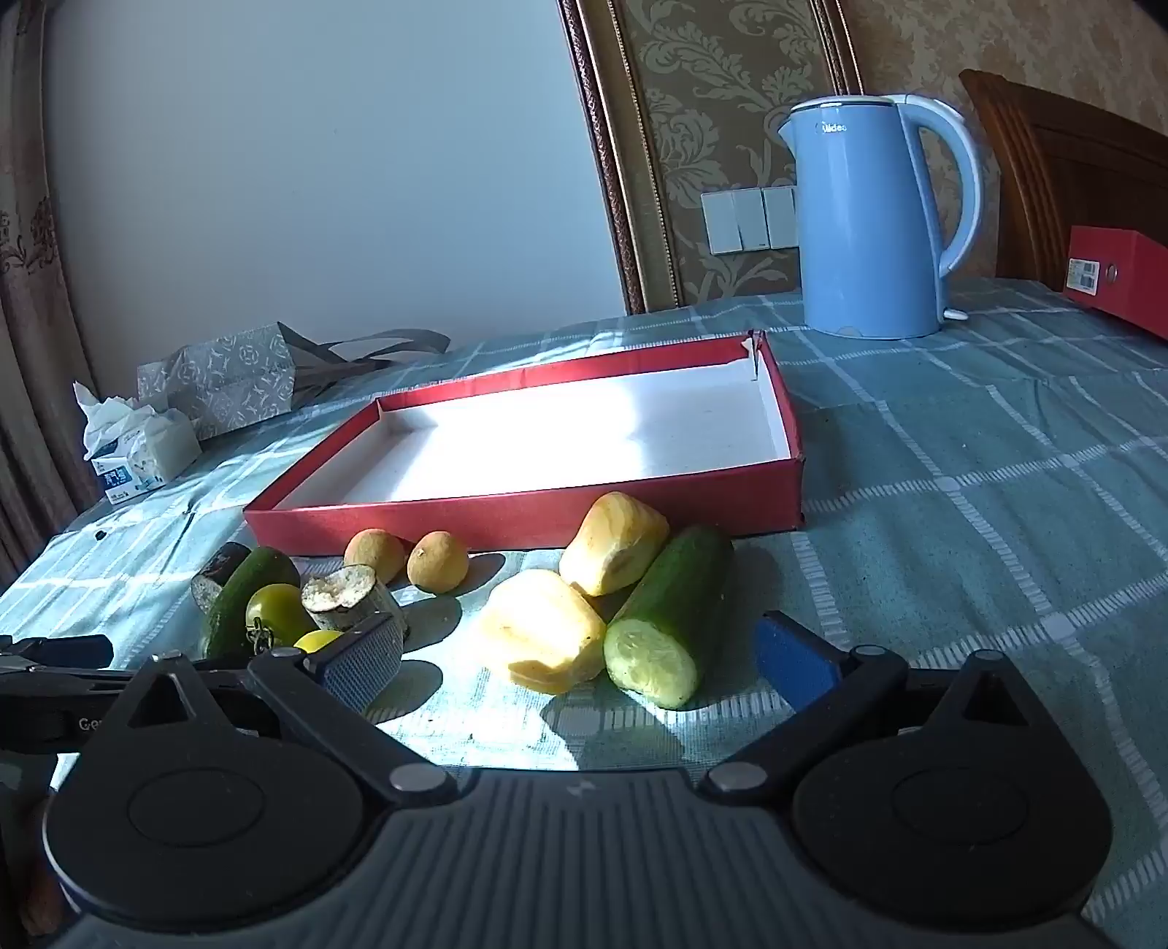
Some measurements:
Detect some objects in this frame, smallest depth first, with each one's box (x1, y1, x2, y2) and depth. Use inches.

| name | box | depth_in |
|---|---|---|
| green cucumber | [604, 526, 733, 709] | 6.2 |
| peeled yellow potato | [472, 569, 605, 694] | 7.0 |
| peeled yellow potato | [558, 492, 669, 596] | 7.6 |
| cut eggplant piece | [301, 565, 400, 631] | 7.9 |
| green tomato | [245, 583, 317, 646] | 8.1 |
| green cucumber | [205, 547, 300, 658] | 8.2 |
| small brown round fruit | [407, 531, 469, 594] | 9.2 |
| cut eggplant piece | [190, 541, 250, 615] | 9.5 |
| small brown round fruit | [344, 529, 406, 583] | 9.8 |
| red box | [244, 332, 803, 556] | 12.8 |
| blue electric kettle | [776, 95, 983, 339] | 16.1 |
| tissue pack | [91, 410, 201, 504] | 19.5 |
| gray patterned bag | [137, 323, 450, 441] | 23.5 |
| white wall switch | [762, 185, 799, 249] | 25.6 |
| white wall switch | [732, 188, 770, 250] | 26.1 |
| white wall switch | [701, 191, 743, 255] | 26.1 |

